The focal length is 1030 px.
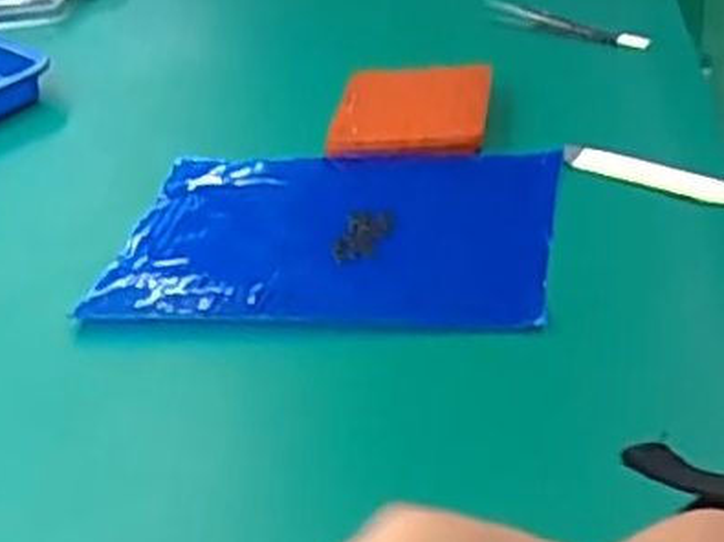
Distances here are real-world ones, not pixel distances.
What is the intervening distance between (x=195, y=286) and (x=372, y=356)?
106 millimetres

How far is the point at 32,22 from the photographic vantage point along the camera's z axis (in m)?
0.848

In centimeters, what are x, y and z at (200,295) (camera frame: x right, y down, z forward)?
(-7.4, 1.1, 51.0)

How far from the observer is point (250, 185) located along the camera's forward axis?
0.592 meters

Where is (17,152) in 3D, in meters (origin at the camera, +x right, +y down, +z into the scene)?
(-0.216, -0.077, 0.700)

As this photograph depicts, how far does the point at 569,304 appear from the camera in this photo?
465 millimetres

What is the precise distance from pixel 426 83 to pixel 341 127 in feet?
0.186

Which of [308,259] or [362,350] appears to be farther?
[308,259]

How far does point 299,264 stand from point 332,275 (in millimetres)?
23

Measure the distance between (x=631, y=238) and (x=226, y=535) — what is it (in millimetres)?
233

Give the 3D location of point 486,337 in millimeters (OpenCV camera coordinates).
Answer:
(57, 30, 461)

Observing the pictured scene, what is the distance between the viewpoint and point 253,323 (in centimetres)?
48.7

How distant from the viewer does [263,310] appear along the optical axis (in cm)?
49.2

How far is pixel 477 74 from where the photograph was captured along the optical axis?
611 mm

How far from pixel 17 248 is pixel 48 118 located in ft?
0.538

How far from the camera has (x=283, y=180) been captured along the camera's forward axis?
593mm

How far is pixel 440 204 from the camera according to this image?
0.538 m

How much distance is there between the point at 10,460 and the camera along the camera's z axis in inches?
17.68

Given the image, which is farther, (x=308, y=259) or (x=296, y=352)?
(x=308, y=259)

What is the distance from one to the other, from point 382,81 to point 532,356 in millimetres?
229
